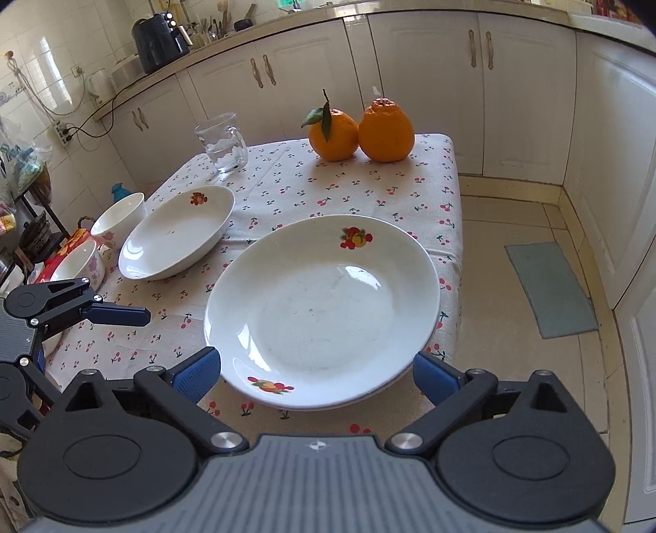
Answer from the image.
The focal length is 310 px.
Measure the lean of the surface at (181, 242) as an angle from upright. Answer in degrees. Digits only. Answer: 86
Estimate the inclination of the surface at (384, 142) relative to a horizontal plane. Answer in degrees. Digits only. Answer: 89
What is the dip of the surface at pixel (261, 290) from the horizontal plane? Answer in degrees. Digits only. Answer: 44
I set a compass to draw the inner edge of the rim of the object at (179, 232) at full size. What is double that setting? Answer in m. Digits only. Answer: 0.169
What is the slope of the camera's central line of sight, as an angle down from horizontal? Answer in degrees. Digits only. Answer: 43
